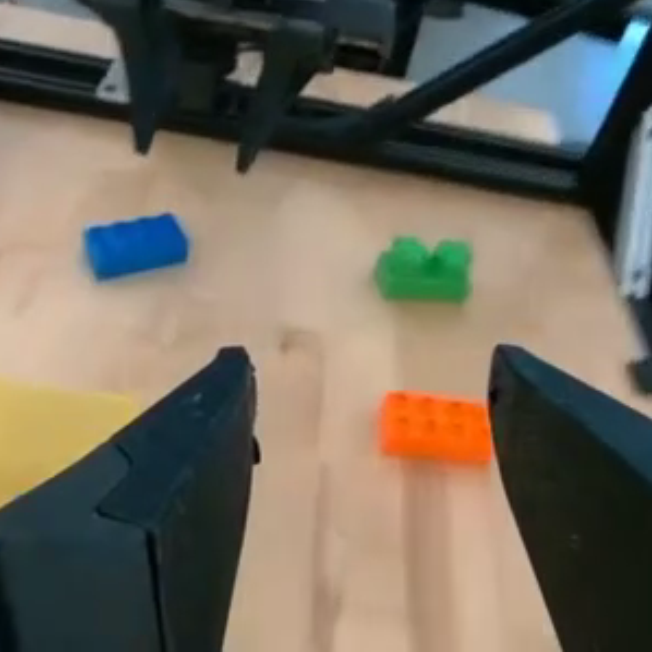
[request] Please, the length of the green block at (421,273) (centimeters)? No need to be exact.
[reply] Approx. 6 cm
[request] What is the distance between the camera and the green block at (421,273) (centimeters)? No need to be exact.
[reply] Approx. 49 cm
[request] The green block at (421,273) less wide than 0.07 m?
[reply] Yes
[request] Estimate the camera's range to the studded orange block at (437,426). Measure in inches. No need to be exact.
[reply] Approx. 15 in
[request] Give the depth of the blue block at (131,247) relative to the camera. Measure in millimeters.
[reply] Approx. 464 mm
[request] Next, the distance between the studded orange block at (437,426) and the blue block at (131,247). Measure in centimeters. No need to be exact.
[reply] Approx. 22 cm
